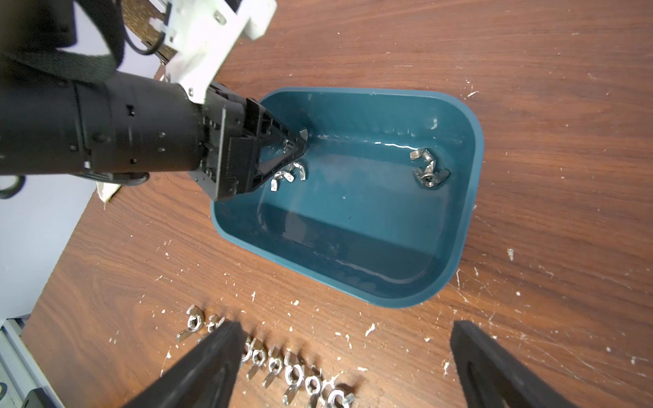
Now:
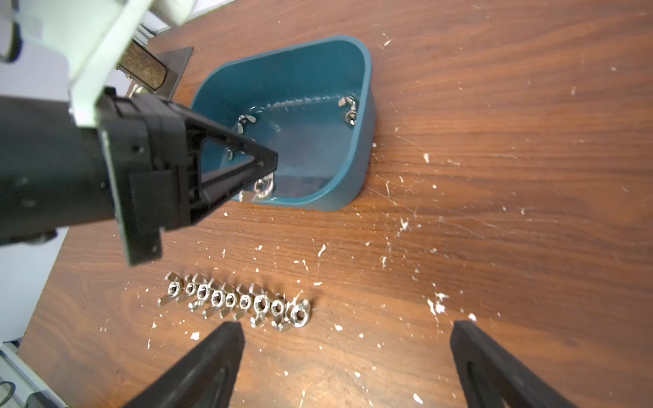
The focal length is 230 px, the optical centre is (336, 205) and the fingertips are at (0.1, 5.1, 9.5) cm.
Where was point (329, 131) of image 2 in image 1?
[399, 189]
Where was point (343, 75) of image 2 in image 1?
[426, 130]
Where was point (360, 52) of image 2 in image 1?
[467, 121]
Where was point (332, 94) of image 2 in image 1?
[404, 143]
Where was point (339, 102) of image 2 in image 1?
[412, 154]
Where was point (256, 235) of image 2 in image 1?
[293, 287]
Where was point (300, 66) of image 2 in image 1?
[376, 109]
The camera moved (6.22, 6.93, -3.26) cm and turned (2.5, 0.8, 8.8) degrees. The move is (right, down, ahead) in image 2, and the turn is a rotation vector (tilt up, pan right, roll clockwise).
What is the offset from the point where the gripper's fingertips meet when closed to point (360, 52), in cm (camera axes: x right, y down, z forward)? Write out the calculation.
Same point in image 1: (467, 121)
Lens distortion: small
Without the rotation = (467, 121) rotated by (-2.5, -0.8, -8.8) degrees = (447, 115)
Shift in x = 447 − 360 = 87 px
Pixels from centre = 447 − 336 = 111 px
Depth = (focal length × move right − pixels from centre × move ahead) ÷ shift = (230 × 6.22 − 111 × (-3.26)) ÷ 87 = (1430.6 − (-361.86)) ÷ 87 = 1792.46 ÷ 87 = 20.6 cm
Right of the camera ≈ 2.2 cm
Down from the camera ≈ -12.8 cm
Offset = (right, down, depth) − fingertips = (2.2, -12.8, 20.6) − (0.1, 5.1, 9.5) = (2.1, -17.9, 11.1) cm
Between the fingers? no
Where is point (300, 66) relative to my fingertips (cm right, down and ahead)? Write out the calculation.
Same point in image 1: (376, 109)
Lens distortion: small
Without the rotation = (376, 109) rotated by (-2.5, -0.8, -8.8) degrees = (358, 116)
Shift in x = 358 − 300 = 58 px
Pixels from centre = 358 − 336 = 22 px
Depth = (focal length × move right − pixels from centre × move ahead) ÷ shift = (230 × 6.22 − 22 × (-3.26)) ÷ 58 = (1430.6 − (-71.72)) ÷ 58 = 1502.32 ÷ 58 = 25.9 cm
Right of the camera ≈ -4.1 cm
Down from the camera ≈ -14.7 cm
Offset = (right, down, depth) − fingertips = (-4.1, -14.7, 25.9) − (0.1, 5.1, 9.5) = (-4.2, -19.8, 16.4) cm
Between the fingers? no
